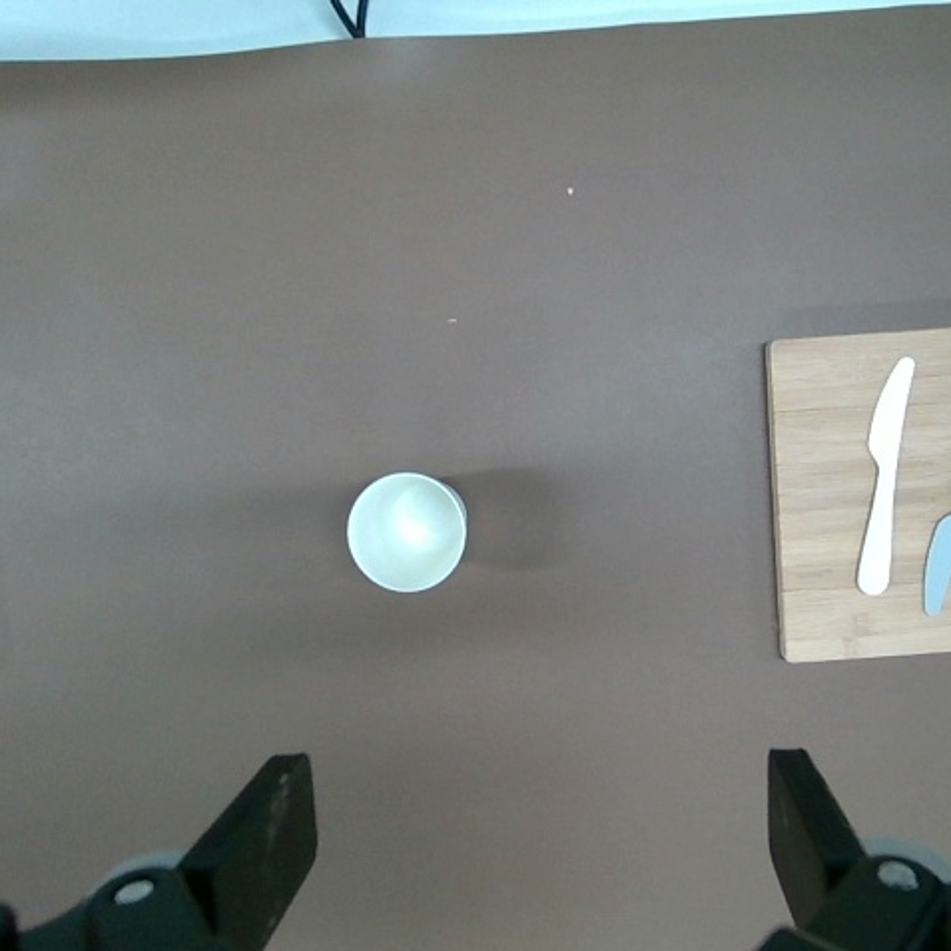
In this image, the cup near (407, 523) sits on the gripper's left.
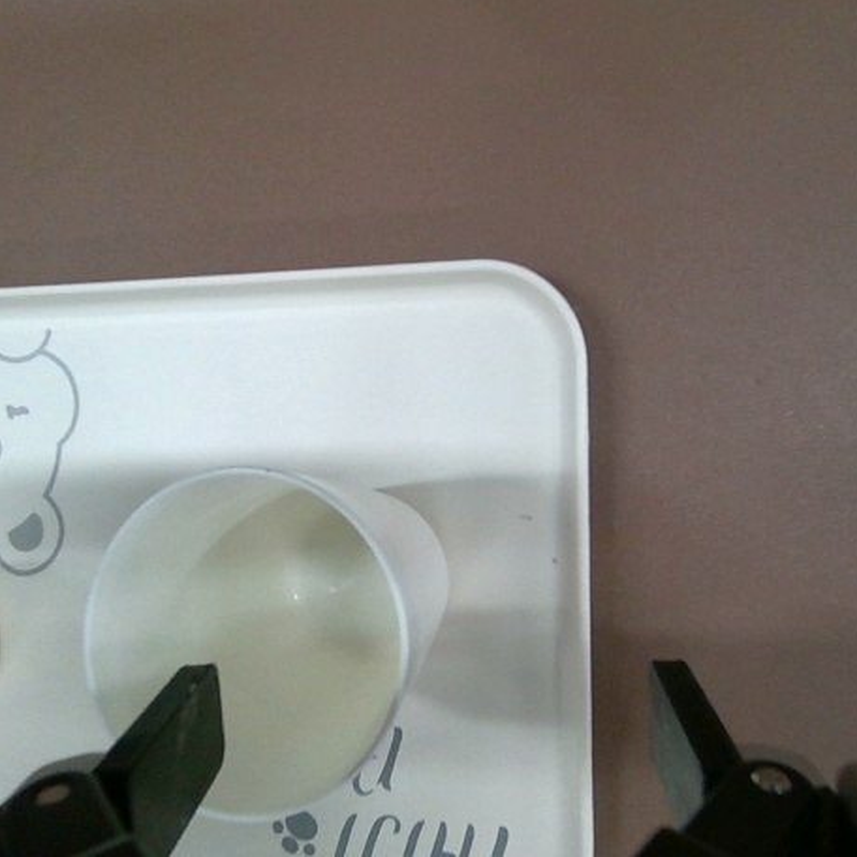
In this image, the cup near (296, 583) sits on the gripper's left.
